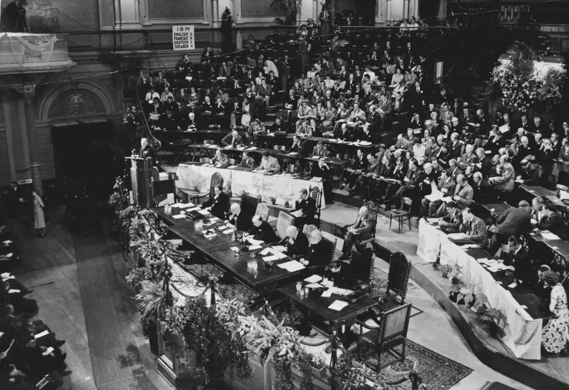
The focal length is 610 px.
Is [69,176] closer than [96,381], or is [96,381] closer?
[96,381]

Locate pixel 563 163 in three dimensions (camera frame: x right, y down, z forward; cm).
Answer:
(538, -60, 1176)

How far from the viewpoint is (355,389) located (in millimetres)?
6004

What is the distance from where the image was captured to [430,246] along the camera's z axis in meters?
10.6

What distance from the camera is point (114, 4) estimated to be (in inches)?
768

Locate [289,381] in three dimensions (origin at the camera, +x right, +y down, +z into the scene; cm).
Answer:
(5, 196, 643)

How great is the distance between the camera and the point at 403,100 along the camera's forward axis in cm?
1650

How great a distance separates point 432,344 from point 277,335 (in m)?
2.93

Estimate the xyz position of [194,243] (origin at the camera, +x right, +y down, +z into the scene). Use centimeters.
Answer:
(-144, 79, 981)

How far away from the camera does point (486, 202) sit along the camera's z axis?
11641mm

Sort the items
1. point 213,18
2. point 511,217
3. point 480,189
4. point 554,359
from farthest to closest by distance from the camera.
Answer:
point 213,18 → point 480,189 → point 511,217 → point 554,359

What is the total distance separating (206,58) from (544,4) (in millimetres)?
10790

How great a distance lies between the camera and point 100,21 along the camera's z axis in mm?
19297

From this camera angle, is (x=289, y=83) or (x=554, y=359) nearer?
(x=554, y=359)

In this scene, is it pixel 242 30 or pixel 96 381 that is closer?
pixel 96 381

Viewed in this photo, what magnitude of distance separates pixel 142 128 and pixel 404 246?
895 centimetres

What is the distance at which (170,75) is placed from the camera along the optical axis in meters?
19.6

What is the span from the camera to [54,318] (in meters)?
9.78

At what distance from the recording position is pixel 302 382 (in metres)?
6.36

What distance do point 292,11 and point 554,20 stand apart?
1039cm

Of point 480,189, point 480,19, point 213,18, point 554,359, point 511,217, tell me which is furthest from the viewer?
point 213,18

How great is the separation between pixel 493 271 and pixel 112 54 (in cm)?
1454

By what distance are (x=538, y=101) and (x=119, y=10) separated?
42.5 feet
